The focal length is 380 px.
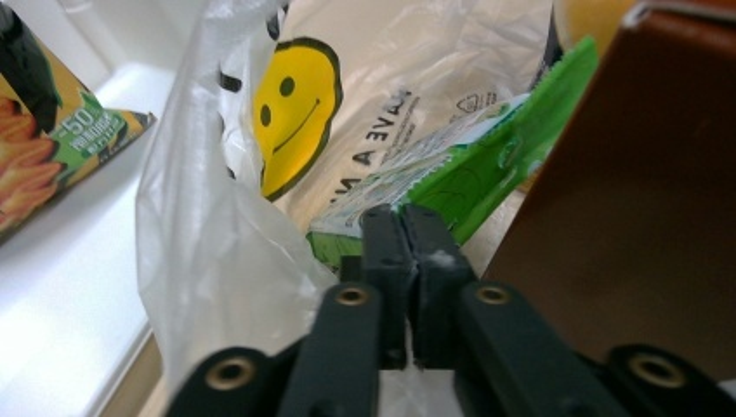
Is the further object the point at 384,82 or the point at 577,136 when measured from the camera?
the point at 384,82

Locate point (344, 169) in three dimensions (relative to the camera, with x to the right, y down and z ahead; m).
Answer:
(-0.016, -0.028, 0.264)

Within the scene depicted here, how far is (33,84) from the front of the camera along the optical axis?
0.685 feet

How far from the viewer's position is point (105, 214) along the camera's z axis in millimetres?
259

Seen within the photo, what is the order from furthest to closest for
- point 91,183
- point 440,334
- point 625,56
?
point 91,183
point 440,334
point 625,56

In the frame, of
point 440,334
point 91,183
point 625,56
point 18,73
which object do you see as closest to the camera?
point 625,56

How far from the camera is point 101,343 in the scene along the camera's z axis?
0.701ft

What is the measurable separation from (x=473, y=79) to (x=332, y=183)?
143mm

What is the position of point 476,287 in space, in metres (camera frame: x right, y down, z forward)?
(0.021, 0.015, 0.072)

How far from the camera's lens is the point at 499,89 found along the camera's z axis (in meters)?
0.284

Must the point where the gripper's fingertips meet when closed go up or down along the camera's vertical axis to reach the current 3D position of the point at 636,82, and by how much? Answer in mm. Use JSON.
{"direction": "up", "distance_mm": 25}

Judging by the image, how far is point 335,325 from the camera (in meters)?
0.063

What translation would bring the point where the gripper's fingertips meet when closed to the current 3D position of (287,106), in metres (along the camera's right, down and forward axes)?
(-0.060, -0.071, 0.121)

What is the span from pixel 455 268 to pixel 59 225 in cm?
29.2

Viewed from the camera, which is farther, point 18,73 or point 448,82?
point 448,82

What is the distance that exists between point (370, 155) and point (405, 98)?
65 millimetres

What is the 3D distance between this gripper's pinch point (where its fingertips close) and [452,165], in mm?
30

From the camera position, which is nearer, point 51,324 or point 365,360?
point 365,360

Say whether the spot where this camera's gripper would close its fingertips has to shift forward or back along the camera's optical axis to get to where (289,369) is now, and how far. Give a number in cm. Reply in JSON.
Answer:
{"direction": "back", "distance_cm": 5.1}

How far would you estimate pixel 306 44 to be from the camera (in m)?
0.226

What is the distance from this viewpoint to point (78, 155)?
242mm

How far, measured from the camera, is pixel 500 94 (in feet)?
0.925

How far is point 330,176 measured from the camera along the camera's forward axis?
0.862 feet

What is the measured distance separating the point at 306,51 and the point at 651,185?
0.207 meters

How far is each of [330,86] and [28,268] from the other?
22.8 centimetres

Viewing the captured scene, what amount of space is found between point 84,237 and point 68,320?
0.186ft

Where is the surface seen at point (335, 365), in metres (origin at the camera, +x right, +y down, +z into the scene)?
(-0.005, 0.023, 0.055)
